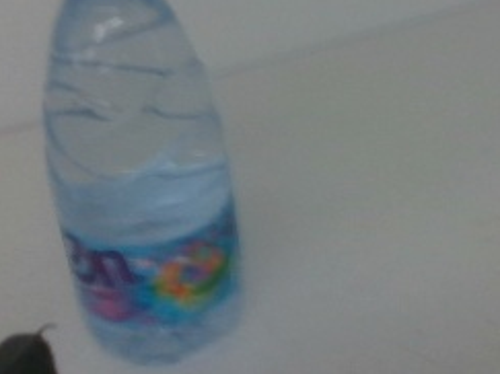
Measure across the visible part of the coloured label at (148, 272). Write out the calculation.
Actual size ~ 5.8 cm
Edges: (76, 283), (233, 261)
Apparent size = sqrt((233 - 76)**2 + (283 - 261)**2) = 159 px
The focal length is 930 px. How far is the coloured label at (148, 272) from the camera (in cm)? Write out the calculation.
Distance = focal length * actual size / apparent size = 930 * 5.8 / 159 = 33.9 cm
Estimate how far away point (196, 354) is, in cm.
36.4
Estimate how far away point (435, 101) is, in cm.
53.1
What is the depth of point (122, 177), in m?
0.310
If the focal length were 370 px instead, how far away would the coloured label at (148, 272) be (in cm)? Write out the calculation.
Distance = focal length * actual size / apparent size = 370 * 5.8 / 159 = 13.5 cm
